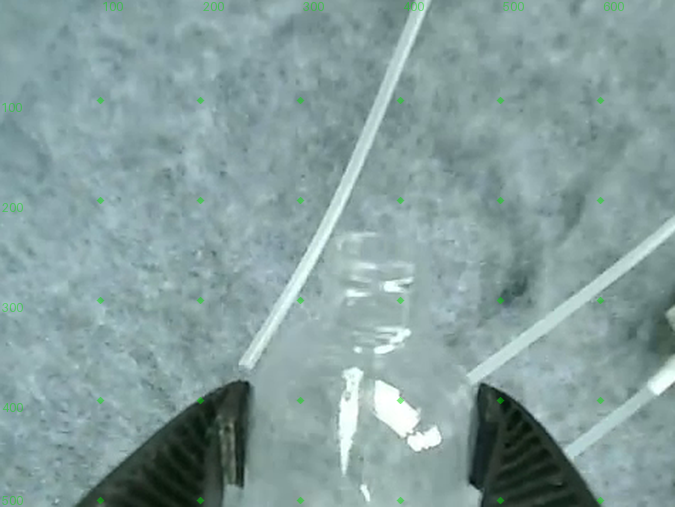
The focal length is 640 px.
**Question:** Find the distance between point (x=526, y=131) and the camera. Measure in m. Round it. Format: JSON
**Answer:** {"estimate_m": 0.16}

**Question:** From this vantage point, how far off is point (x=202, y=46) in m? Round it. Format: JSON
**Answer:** {"estimate_m": 0.15}

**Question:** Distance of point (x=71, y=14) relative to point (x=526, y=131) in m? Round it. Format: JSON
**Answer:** {"estimate_m": 0.11}

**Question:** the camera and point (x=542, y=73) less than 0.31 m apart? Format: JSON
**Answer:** {"estimate": true}

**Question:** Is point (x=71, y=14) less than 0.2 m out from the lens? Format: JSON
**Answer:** {"estimate": true}

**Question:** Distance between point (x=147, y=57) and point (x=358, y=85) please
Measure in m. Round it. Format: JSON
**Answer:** {"estimate_m": 0.05}

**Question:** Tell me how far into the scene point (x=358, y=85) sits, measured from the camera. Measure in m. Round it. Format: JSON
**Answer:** {"estimate_m": 0.15}

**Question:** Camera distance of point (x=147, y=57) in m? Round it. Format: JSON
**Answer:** {"estimate_m": 0.15}

